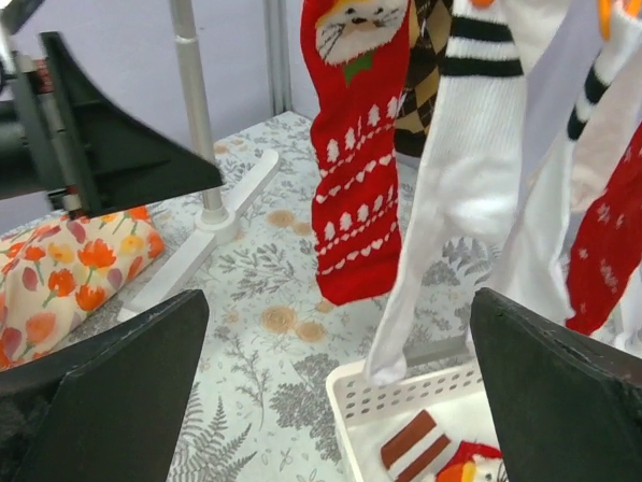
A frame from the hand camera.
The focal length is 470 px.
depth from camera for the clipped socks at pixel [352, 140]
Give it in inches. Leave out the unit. 11.3
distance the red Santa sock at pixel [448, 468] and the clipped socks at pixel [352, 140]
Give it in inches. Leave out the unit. 10.6
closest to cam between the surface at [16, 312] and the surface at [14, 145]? surface at [14, 145]
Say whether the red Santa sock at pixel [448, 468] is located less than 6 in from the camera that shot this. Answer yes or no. no
